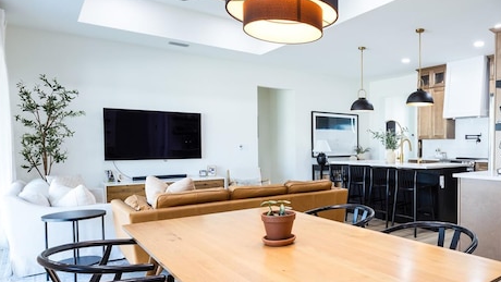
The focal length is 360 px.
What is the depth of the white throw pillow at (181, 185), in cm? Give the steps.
Edge pixels: (165, 190), (194, 184)
Physical span: about 29.0 cm
Apparent span = sqrt((194 - 165)^2 + (190 - 184)^2) = 30 px
Depth = focal length * physical span / apparent span = 360 * 29.0 / 30 = 348.0 cm
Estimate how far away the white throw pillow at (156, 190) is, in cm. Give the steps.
Edge pixels: (153, 176), (153, 208)
Physical span: about 31.1 cm
Apparent span = 208 - 176 = 32 px
Depth = focal length * physical span / apparent span = 360 * 31.1 / 32 = 349.9 cm
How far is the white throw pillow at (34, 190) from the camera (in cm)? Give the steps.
Edge pixels: (18, 195), (49, 195)
Physical span: about 31.2 cm
Apparent span = 49 - 18 = 31 px
Depth = focal length * physical span / apparent span = 360 * 31.2 / 31 = 362.3 cm
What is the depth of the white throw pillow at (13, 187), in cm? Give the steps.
Edge pixels: (4, 194), (24, 183)
Physical span: about 24.0 cm
Apparent span = sqrt((24 - 4)^2 + (194 - 183)^2) = 23 px
Depth = focal length * physical span / apparent span = 360 * 24.0 / 23 = 375.7 cm
